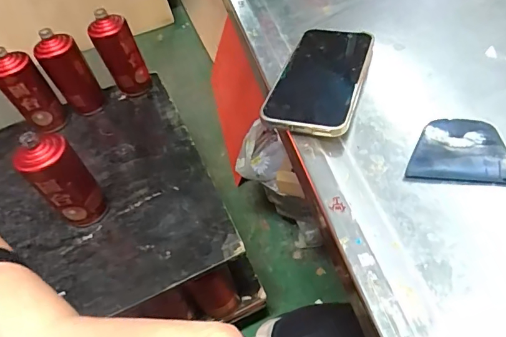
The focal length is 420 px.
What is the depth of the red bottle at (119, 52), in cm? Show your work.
Opposite edges: (97, 9), (143, 93)
True size parallel to the image plane ≈ 21.0 cm
Size in pixels = √((143 - 97)² + (93 - 9)²) = 96 px
Distance = focal length × true size / size in pixels = 420 × 21.0 / 96 = 91.9 cm
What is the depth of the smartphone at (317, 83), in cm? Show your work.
Opposite edges: (335, 30), (300, 134)
True size parallel to the image plane ≈ 10.2 cm
Size in pixels = √((335 - 300)² + (134 - 30)²) = 110 px
Distance = focal length × true size / size in pixels = 420 × 10.2 / 110 = 38.9 cm
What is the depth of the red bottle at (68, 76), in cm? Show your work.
Opposite edges: (41, 29), (96, 112)
True size parallel to the image plane ≈ 21.3 cm
Size in pixels = √((96 - 41)² + (112 - 29)²) = 100 px
Distance = focal length × true size / size in pixels = 420 × 21.3 / 100 = 89.5 cm
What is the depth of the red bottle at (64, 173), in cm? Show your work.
Opposite edges: (21, 135), (101, 217)
True size parallel to the image plane ≈ 19.3 cm
Size in pixels = √((101 - 21)² + (217 - 135)²) = 115 px
Distance = focal length × true size / size in pixels = 420 × 19.3 / 115 = 70.5 cm
